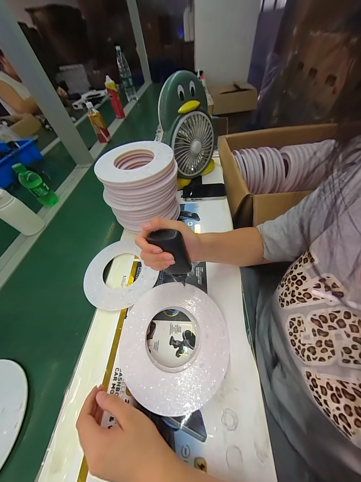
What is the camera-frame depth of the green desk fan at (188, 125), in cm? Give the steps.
Edges: (184, 70), (184, 178)
Real span across the view ≈ 36.6 cm
Apparent span = 178 − 70 = 108 px
Focal length ≈ 160 px
Distance from the camera = focal length × real span ÷ apparent span = 160 × 36.6 ÷ 108 = 54.2 cm
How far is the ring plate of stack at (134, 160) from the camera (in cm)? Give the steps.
Edges: (94, 172), (173, 152)
Real span across the view ≈ 20.1 cm
Apparent span = √((173 − 94)² + (172 − 152)²) = 81 px
Distance from the camera = focal length × real span ÷ apparent span = 160 × 20.1 ÷ 81 = 39.7 cm
